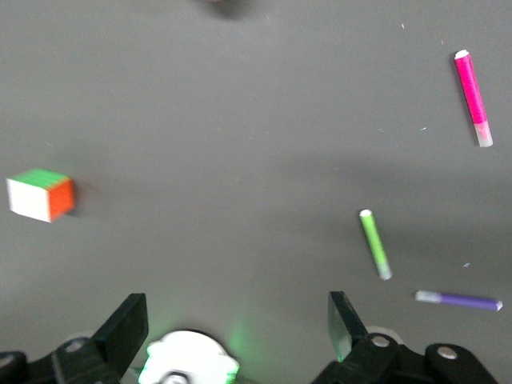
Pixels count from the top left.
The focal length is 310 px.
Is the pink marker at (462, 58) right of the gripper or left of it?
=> right
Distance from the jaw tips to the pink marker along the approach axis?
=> 9.5 inches
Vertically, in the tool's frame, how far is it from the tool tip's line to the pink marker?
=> 8.4 inches up
